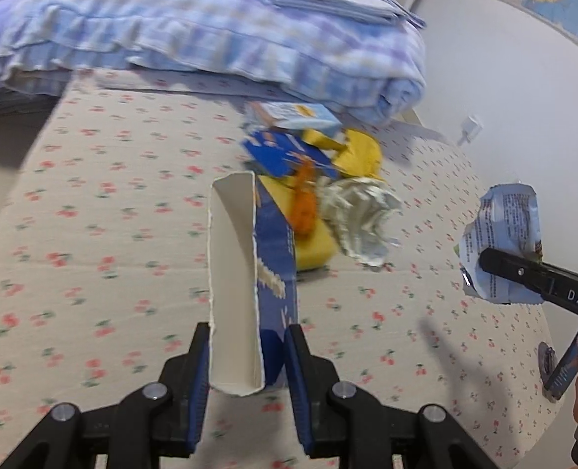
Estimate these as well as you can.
The camera's distance to the spot at (129,152) comes out to 0.265 m.
The camera's distance to the spot at (132,176) comes out to 0.250 m.
The camera's distance to the spot at (139,188) comes out to 0.246 m.
The camera's distance to the spot at (215,424) comes out to 0.164 m.
The camera's distance to the spot at (200,309) comes out to 0.207 m.
The camera's distance to the spot at (202,277) comes out to 0.223 m.
A straight line from the spot at (139,188) to the spot at (215,424) would be 0.203 m long.
